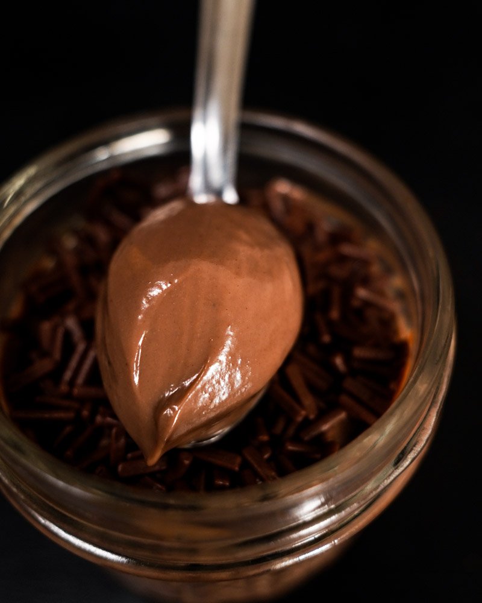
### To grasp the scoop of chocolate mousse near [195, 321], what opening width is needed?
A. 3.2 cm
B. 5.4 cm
A

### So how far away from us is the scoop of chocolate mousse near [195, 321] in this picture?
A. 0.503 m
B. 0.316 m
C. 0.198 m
C

